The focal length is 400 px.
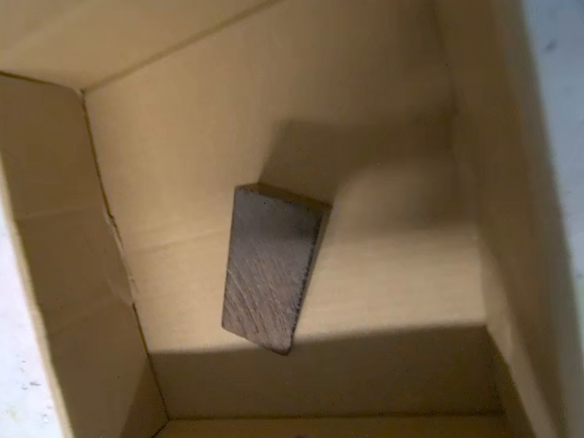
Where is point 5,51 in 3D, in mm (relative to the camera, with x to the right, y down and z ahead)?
(-94, -52, 117)

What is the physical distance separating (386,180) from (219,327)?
86 millimetres

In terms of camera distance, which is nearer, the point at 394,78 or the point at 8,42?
the point at 8,42

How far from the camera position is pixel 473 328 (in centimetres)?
15.1

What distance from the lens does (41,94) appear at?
145 millimetres

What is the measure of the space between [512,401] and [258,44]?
13.8 centimetres

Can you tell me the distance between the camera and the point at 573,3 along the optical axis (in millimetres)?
135

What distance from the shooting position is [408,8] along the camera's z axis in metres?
0.142

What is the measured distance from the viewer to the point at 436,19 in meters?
0.140

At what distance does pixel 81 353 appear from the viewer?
0.468 feet

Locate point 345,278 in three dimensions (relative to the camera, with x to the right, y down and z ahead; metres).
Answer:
(0.018, 0.021, 0.157)

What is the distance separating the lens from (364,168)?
0.151 m

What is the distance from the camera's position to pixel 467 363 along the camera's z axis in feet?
0.499

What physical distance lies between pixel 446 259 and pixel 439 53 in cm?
6.2

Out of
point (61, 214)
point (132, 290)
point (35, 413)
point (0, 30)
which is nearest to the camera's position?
point (0, 30)

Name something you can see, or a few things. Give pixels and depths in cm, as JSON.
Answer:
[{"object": "small dark chip", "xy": [275, 266], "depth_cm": 15.7}]

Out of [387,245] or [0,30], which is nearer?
[0,30]

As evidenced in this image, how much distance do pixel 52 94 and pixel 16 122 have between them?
0.078 ft
